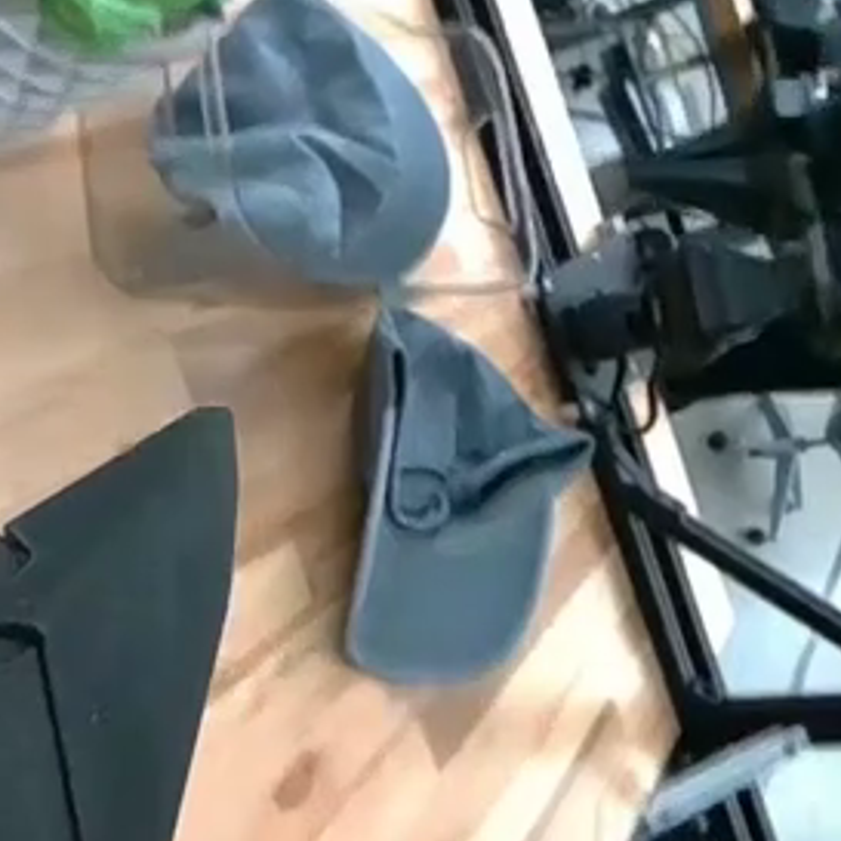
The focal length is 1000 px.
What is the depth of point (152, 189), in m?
0.528
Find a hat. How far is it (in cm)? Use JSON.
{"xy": [466, 463], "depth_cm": 67.4}
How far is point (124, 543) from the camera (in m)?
0.073
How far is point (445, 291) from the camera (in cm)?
73.7
